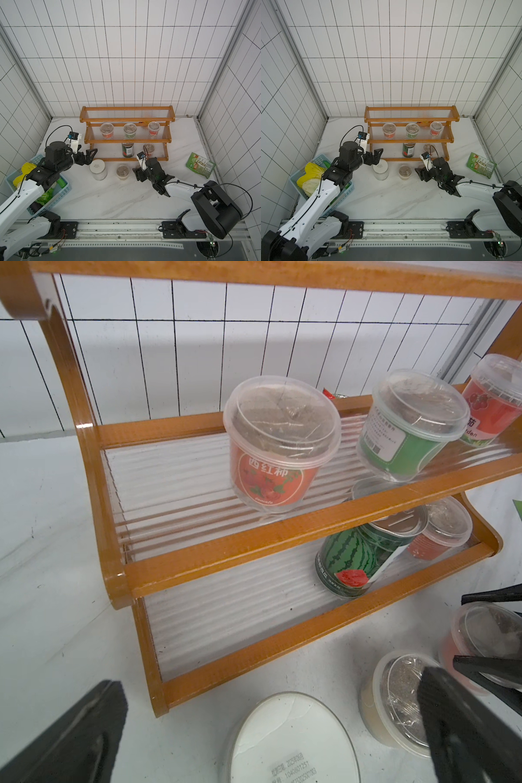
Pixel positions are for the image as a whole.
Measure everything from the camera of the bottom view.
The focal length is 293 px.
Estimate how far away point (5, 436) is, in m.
0.421
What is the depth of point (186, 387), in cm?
48.6
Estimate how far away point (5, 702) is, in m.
0.252
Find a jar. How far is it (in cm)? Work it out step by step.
Pixel: (289, 739)
Edge pixels: (233, 737), (348, 737)
Span in pixels = 348 − 233 = 115 px
Real span ≈ 7.7 cm
Distance = focal length × real span / span in pixels = 293 × 7.7 / 115 = 19.6 cm
